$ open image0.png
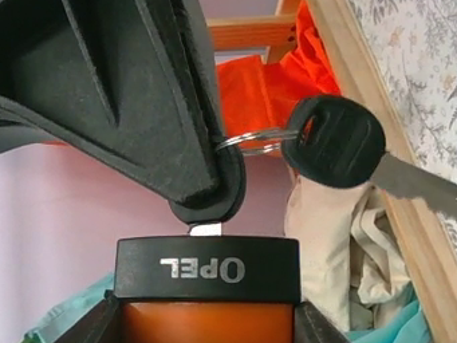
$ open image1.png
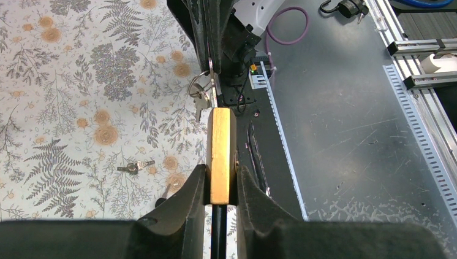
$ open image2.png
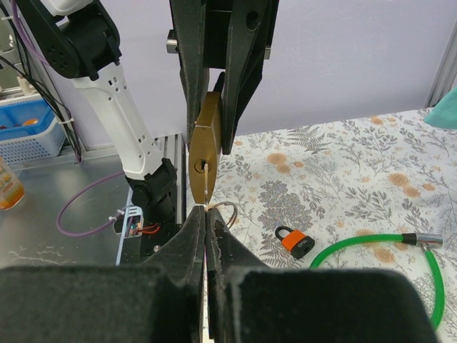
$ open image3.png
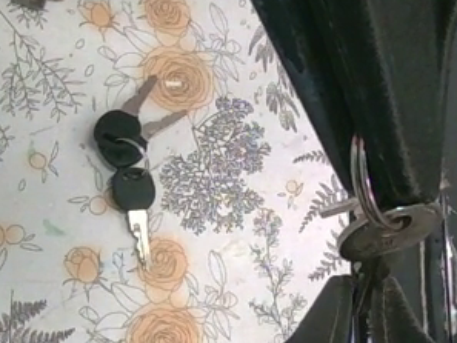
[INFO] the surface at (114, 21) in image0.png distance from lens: 17.0 cm.
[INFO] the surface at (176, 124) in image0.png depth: 15.2 cm.
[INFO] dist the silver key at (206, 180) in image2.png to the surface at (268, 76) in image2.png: 68.5 cm.
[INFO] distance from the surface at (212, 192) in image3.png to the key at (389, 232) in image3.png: 27.8 cm.
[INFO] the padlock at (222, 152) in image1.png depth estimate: 12.0 cm.
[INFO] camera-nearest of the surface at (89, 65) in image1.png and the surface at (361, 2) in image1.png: The surface at (89, 65) in image1.png.
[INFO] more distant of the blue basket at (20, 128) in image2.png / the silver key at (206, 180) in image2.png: The blue basket.
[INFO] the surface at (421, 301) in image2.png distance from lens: 3.3 cm.
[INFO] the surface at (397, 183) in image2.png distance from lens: 67.1 cm.
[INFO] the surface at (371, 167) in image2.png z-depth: 71.3 cm.
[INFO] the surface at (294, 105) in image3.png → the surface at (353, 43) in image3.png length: 32.6 cm.
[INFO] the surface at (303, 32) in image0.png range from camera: 76.8 cm.
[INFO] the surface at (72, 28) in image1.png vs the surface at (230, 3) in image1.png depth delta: 40.6 cm.
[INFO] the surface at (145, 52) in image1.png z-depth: 61.3 cm.
